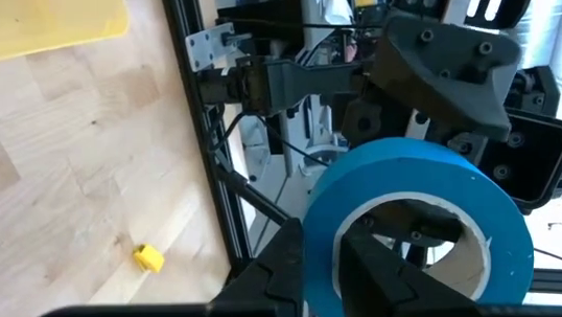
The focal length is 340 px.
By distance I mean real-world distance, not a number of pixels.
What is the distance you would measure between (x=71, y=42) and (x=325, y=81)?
0.338 m

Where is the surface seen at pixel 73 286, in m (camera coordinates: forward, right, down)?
(0.315, -0.196, 0.121)

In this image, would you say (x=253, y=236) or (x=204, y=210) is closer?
(x=204, y=210)

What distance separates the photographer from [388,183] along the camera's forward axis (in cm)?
9.0

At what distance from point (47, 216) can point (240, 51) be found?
0.521 meters

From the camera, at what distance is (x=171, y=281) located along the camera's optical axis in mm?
470

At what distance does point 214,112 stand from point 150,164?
0.169 metres

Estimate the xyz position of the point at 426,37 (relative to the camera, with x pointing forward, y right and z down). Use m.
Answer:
(0.149, 0.064, -0.053)

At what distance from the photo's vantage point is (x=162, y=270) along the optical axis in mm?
452

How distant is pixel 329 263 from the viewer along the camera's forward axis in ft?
0.313

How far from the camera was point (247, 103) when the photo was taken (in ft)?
1.705

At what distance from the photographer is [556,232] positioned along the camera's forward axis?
11.408 feet

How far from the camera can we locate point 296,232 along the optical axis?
94 mm

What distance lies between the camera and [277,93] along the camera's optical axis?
50.1 cm

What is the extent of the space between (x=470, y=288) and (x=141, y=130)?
39.9 centimetres

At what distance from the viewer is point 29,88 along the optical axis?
28.2 centimetres

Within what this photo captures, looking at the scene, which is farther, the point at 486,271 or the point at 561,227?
the point at 561,227

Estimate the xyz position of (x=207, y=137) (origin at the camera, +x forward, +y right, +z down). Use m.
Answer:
(0.551, -0.119, -0.033)

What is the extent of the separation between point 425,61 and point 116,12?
0.265 meters

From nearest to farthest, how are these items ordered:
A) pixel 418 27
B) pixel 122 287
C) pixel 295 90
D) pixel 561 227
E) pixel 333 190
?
pixel 333 190 → pixel 418 27 → pixel 122 287 → pixel 295 90 → pixel 561 227

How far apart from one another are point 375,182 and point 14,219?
11.66 inches

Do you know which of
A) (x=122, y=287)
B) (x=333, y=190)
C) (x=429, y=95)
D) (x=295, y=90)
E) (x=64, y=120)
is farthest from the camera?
(x=295, y=90)

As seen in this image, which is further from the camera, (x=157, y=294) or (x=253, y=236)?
(x=253, y=236)
